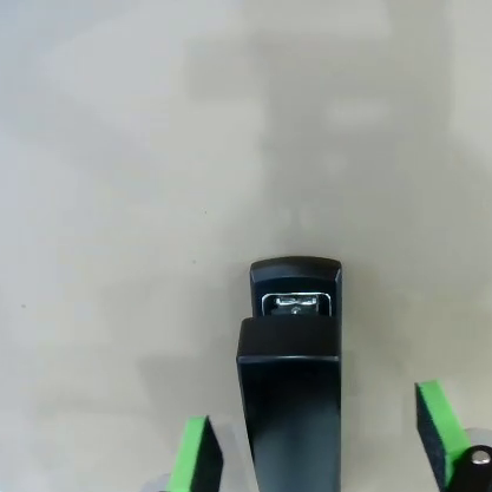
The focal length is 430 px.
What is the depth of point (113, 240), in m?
0.142
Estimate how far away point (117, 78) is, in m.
0.124
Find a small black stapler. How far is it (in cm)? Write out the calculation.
Pixel: (293, 413)
Edges: (242, 401), (340, 401)
Size in pixels = 340 - 242 = 98 px
Actual size ≈ 2.9 cm
Distance = focal length * actual size / size in pixels = 430 * 2.9 / 98 = 12.7 cm
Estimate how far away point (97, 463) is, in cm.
17.2
